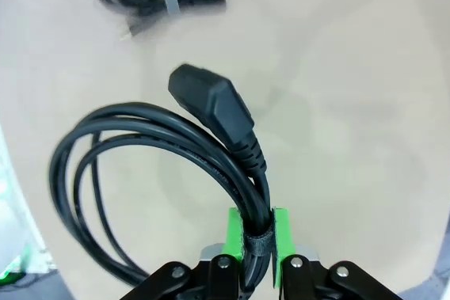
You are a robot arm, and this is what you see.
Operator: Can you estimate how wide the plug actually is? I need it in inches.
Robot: 0.6 inches
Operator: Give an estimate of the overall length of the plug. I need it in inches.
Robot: 2.0 inches
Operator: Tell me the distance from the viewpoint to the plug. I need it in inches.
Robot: 3.9 inches
